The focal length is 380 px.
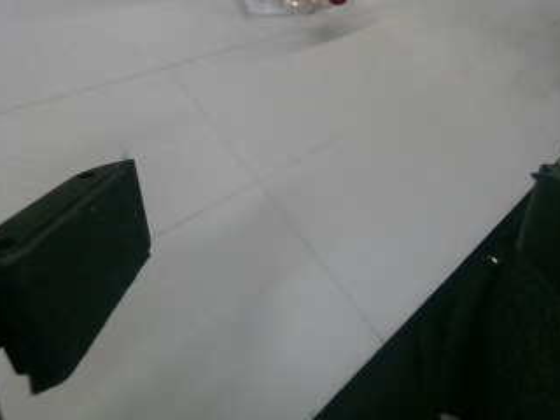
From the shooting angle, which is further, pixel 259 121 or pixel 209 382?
pixel 259 121

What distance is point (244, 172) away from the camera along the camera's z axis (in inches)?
8.37

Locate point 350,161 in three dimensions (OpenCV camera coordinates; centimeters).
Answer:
(4.5, -3.0, 23.7)

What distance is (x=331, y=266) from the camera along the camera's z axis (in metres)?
0.20

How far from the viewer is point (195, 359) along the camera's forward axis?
16.1 cm

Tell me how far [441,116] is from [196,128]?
0.19 meters

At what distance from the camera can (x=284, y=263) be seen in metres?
0.19

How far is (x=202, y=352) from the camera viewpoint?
0.16 metres

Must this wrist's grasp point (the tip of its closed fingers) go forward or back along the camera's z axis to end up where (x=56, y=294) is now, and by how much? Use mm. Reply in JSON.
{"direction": "back", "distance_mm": 44}

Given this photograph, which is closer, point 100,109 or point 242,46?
point 100,109

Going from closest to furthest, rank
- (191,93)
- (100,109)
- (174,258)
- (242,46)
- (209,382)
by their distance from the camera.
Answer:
(209,382) → (174,258) → (100,109) → (191,93) → (242,46)

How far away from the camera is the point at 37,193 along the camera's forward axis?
0.580 feet

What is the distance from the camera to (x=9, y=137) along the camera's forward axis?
7.35 inches

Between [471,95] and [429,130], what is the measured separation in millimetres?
74

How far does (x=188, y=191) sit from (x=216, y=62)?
3.87 inches

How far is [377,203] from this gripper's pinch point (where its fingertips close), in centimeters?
12.9

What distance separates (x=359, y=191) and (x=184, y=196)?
102 millimetres

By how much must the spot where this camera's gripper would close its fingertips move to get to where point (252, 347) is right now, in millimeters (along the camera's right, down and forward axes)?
(-25, 65, 62)

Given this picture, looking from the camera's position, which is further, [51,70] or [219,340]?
[51,70]

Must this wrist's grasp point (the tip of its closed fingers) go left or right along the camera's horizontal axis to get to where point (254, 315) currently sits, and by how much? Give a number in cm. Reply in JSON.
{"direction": "left", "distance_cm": 2.4}

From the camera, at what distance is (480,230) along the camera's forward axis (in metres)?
0.24

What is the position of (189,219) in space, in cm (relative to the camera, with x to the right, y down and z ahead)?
(-4.4, 0.5, 19.1)

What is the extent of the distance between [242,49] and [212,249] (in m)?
0.15

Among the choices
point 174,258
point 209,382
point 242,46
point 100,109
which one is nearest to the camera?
point 209,382

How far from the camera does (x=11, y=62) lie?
20.7 centimetres

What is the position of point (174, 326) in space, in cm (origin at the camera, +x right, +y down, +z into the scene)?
(-4.5, 5.0, 16.5)

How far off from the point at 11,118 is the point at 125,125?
0.05 meters
